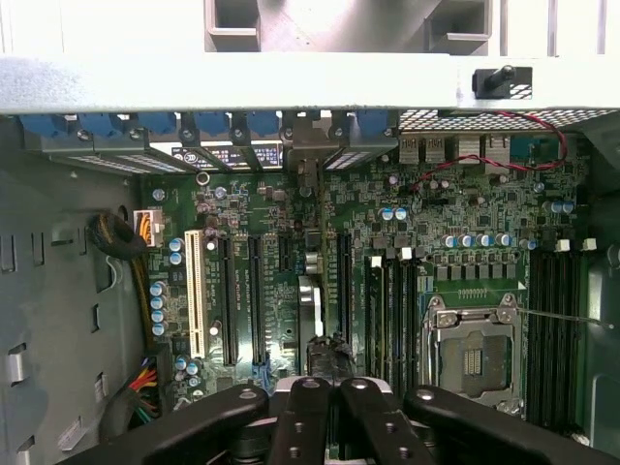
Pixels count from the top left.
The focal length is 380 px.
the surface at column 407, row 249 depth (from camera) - 254 mm.
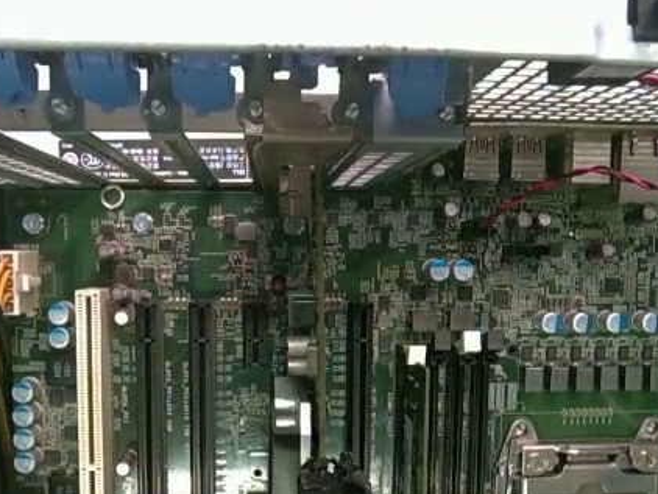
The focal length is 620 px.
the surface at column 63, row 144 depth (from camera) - 155 mm.
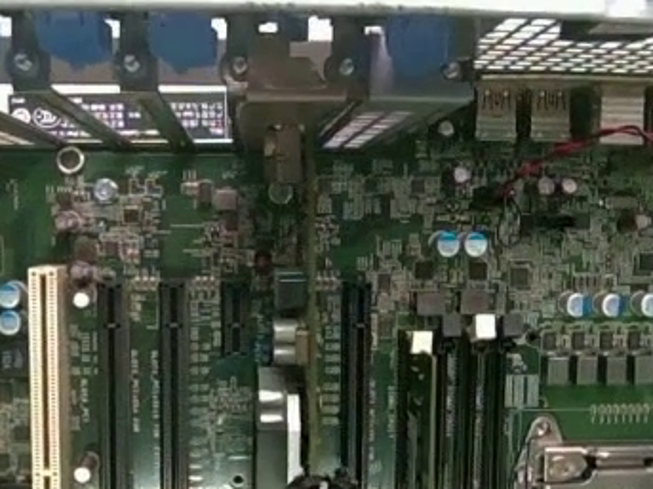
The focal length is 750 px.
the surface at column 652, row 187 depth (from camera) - 268 mm.
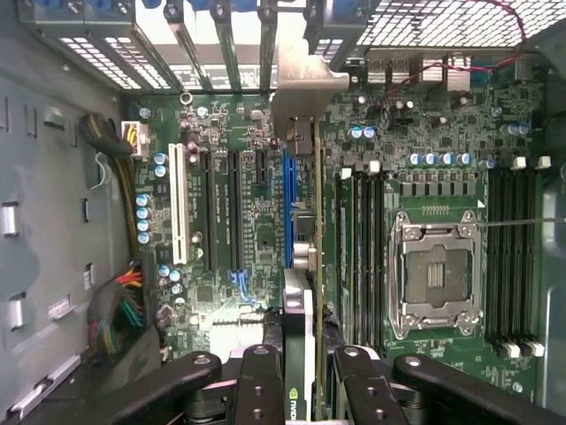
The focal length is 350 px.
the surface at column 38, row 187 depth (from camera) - 159 mm.
